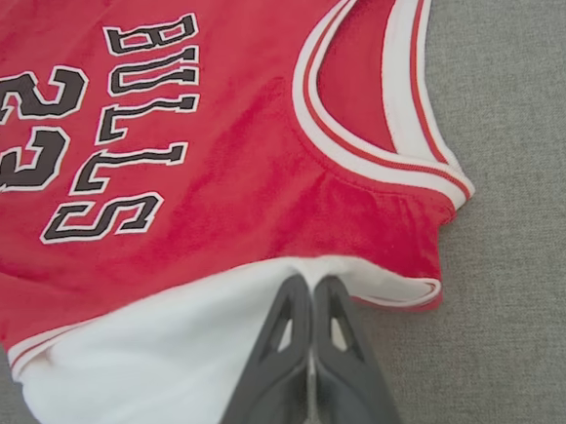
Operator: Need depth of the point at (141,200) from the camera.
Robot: approx. 248 millimetres
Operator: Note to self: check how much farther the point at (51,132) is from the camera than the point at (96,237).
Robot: approx. 40 millimetres
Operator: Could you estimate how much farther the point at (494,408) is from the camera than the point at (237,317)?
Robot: approx. 46 millimetres
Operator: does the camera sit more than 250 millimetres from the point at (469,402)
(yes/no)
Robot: no
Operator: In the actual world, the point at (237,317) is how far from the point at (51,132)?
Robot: approx. 215 millimetres
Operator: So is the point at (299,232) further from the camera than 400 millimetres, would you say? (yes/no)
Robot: no
